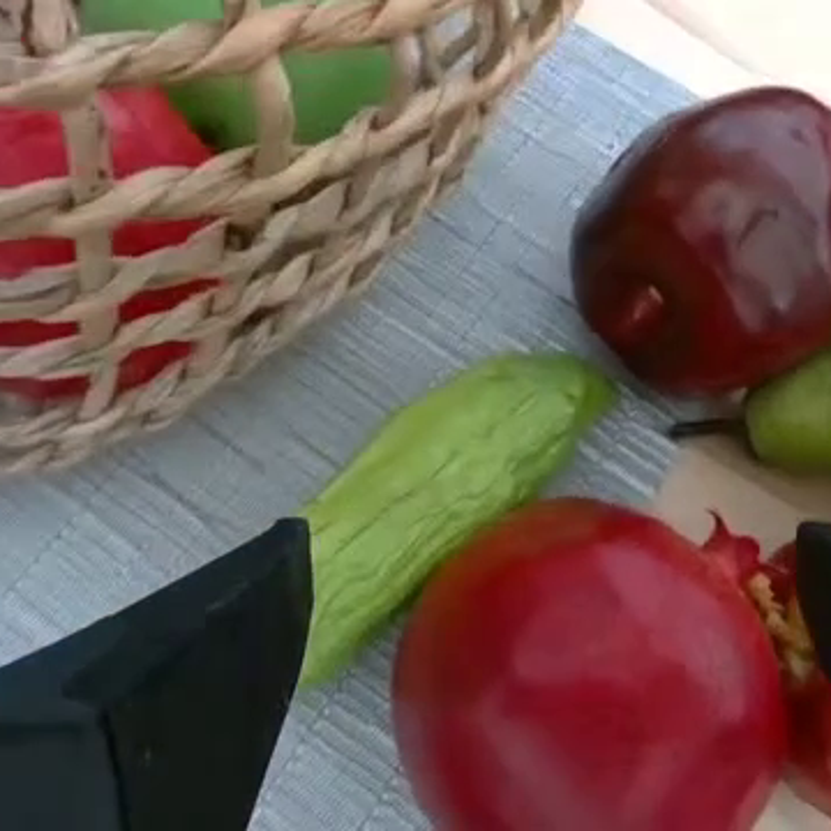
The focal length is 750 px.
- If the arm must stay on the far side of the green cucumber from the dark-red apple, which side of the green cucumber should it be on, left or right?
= left
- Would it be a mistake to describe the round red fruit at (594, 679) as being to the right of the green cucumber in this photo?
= no
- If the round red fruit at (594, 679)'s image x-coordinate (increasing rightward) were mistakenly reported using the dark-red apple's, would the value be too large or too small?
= too large
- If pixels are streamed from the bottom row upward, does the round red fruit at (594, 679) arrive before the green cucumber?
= yes
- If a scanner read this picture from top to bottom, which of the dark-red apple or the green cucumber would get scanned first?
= the dark-red apple
